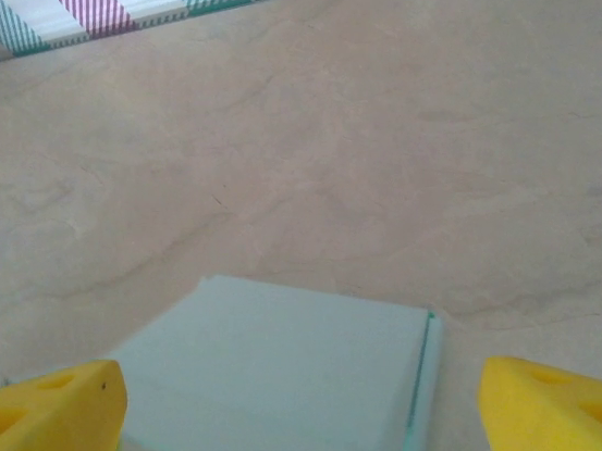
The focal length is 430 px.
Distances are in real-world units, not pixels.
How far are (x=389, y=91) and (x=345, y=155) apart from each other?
69 millimetres

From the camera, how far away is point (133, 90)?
488 mm

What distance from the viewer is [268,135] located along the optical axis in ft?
1.256

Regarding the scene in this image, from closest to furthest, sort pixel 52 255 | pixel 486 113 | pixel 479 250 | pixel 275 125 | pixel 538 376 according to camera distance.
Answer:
1. pixel 538 376
2. pixel 479 250
3. pixel 486 113
4. pixel 275 125
5. pixel 52 255

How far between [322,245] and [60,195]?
0.308m

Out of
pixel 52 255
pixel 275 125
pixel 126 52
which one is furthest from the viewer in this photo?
pixel 126 52

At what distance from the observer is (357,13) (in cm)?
41.2

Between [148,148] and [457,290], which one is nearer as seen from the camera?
[457,290]

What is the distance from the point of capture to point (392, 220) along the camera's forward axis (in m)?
0.306

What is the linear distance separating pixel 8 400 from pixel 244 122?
352 mm

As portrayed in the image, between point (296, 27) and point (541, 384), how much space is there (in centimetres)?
42.9

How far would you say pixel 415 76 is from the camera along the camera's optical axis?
1.164 feet

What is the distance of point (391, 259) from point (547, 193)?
0.108 meters

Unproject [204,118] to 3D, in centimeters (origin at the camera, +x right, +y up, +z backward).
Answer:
(-9.7, 10.6, -42.3)

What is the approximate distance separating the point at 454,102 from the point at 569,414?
0.990 ft

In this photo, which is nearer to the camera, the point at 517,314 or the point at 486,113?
the point at 517,314

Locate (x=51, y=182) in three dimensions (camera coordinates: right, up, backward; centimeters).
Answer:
(-27.7, 4.8, -46.7)

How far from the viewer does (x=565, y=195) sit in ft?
0.894

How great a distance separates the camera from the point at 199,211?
1.220 feet

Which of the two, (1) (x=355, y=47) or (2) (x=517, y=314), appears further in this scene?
(1) (x=355, y=47)

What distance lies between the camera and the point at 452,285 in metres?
0.273

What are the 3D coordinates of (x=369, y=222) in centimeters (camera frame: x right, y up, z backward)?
(5.0, 0.2, -31.2)

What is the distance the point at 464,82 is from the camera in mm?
336
